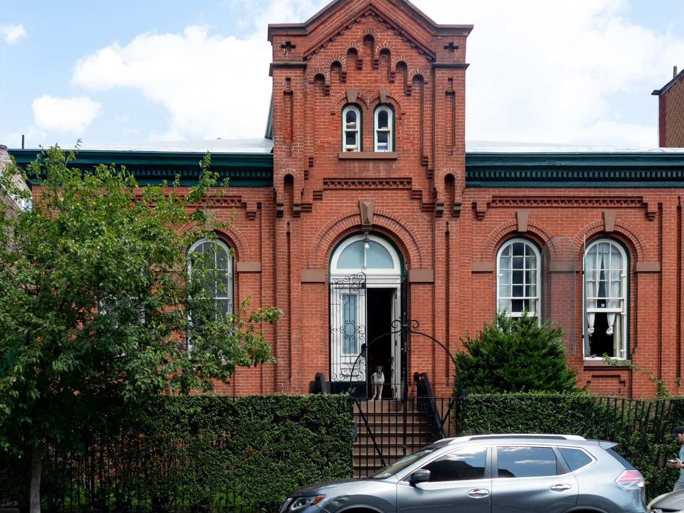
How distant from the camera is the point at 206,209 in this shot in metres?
18.6

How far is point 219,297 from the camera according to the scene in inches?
747

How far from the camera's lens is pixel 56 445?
43.1 feet

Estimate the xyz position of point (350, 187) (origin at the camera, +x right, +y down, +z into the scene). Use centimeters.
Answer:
(18, -144, 1887)

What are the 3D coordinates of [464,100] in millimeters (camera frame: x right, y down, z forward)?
(2508, -3197, 18859)

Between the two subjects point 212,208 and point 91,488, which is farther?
point 212,208

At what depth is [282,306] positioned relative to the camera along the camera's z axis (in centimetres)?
1851

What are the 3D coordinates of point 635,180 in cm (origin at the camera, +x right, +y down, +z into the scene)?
(613, -158, 1948)

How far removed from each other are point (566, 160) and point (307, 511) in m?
10.8

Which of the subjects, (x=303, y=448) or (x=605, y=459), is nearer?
(x=605, y=459)

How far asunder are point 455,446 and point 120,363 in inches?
181

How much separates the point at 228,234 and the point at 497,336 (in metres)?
5.86

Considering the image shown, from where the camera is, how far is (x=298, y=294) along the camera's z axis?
18.5 metres

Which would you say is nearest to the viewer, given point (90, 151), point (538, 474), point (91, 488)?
point (538, 474)

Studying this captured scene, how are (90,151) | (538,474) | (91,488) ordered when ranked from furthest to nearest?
(90,151) → (91,488) → (538,474)

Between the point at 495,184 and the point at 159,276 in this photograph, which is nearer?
the point at 159,276

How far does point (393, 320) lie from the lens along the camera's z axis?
19219 millimetres

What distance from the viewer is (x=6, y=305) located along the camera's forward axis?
1193 cm

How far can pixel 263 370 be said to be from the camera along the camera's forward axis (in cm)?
1848

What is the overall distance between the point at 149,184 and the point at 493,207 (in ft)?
23.9

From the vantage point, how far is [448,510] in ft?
35.6

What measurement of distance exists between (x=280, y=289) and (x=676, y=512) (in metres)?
9.08

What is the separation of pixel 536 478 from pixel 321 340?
8104 millimetres
